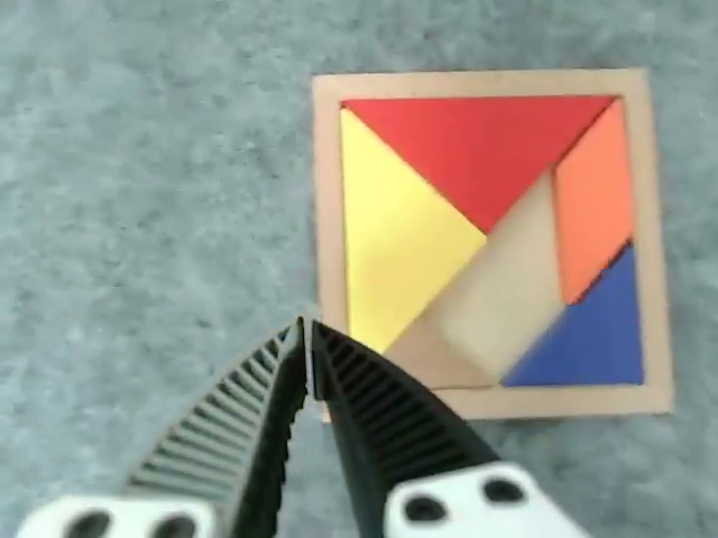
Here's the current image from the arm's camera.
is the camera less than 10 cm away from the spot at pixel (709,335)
no
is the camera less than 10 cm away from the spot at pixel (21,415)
no
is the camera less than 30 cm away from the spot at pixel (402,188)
yes
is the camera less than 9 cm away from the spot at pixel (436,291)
no
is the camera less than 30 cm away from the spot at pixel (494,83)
yes
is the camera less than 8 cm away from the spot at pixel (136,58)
no
